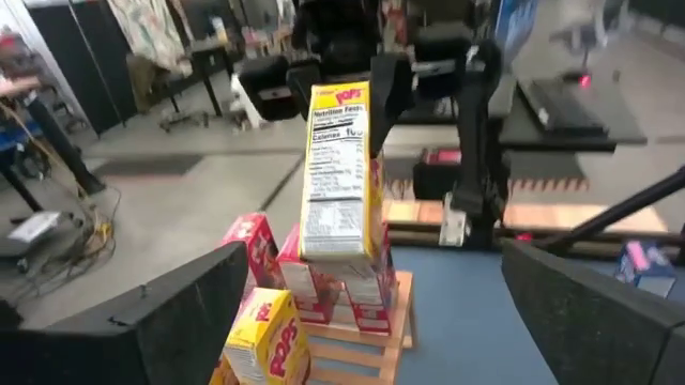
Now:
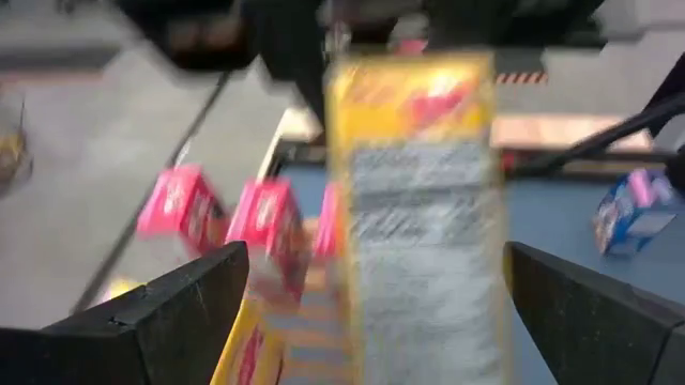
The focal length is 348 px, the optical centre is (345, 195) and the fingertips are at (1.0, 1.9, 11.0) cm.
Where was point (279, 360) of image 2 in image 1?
[308, 358]
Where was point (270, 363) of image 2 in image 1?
[299, 352]
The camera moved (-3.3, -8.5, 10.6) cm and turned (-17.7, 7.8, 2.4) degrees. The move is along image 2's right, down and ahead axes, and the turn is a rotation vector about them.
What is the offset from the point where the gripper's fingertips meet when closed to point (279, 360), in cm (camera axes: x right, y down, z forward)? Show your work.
In image 1: (308, 358)
Lens distortion: small
Without the rotation = (308, 358) rotated by (17.7, -7.8, -2.4) degrees = (269, 244)
Parallax in y = 244 - 360 = -116 px
Pixels from centre = 244 - 195 = 49 px
Depth = (focal length × move down - pixels from centre × move ahead) / parallax = (348 × (-8.5) - 49 × 10.6) / (-116) = (-2958 - 519.4) / (-116) = -3477.4 / (-116) = 30.0 cm
Right of the camera ≈ -5.7 cm
Down from the camera ≈ 14.4 cm
Offset = (right, down, depth) - fingertips = (-5.7, 14.4, 30.0) - (1.0, 1.9, 11.0) = (-6.7, 12.5, 19.0) cm
Is that point where the fingertips would close? no
